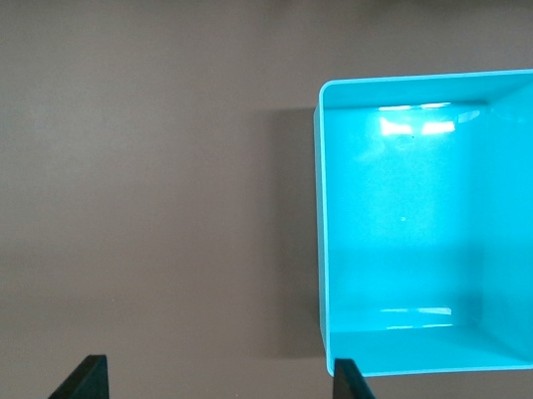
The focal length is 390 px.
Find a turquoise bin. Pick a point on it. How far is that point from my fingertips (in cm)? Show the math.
Where the fingertips would meet: at (224, 366), depth ≈ 16.4 cm
Turquoise bin: at (436, 164), depth ≈ 49.2 cm
Ahead = object depth - fingertip depth = 49.2 - 16.4 = 32.8 cm
Right of the fingertips ≈ 25.1 cm
Down from the fingertips ≈ -13.9 cm
Total distance = √(ahead² + right² + down²) = √(32.8² + 25.1² + (-13.9)²) = 43.6 cm
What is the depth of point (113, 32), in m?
0.47
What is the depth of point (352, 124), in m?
0.49
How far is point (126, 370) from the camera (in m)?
0.53
